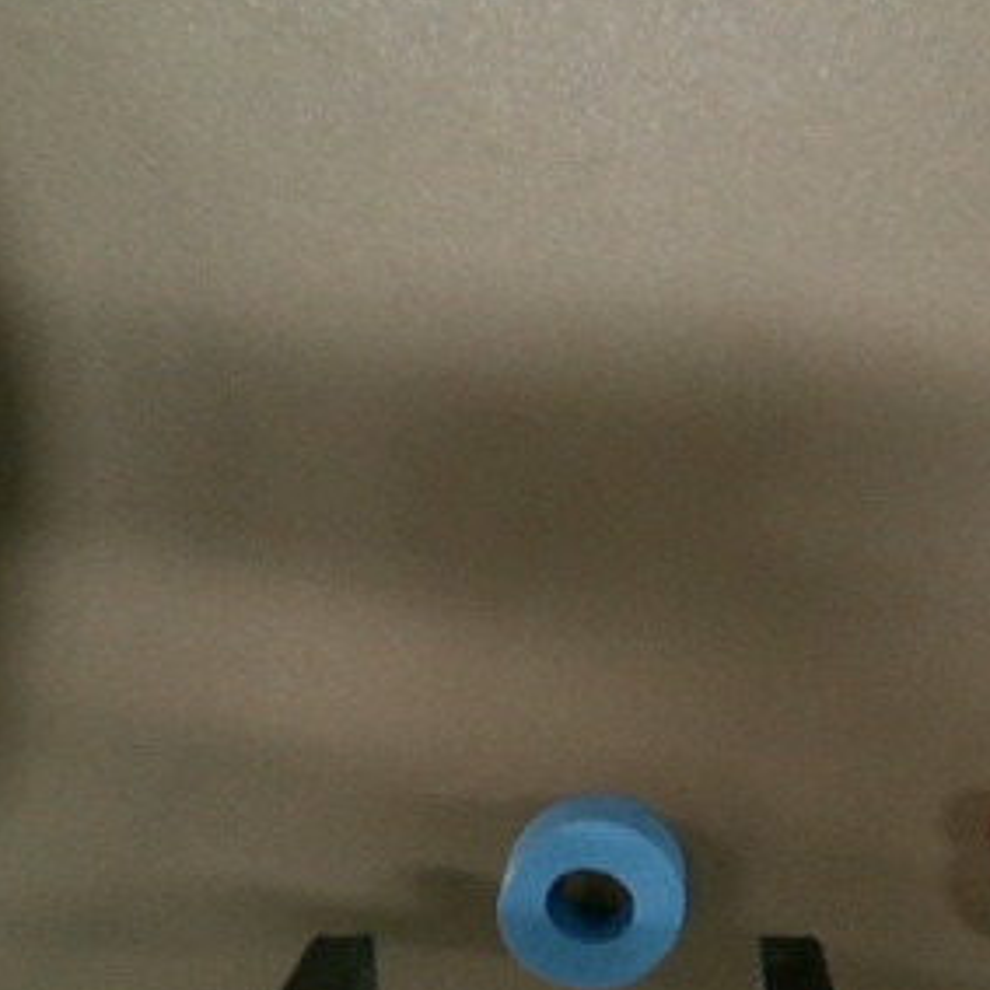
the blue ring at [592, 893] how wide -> Approx. 0.024 m.
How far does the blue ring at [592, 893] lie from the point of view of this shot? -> Approx. 0.184 m.
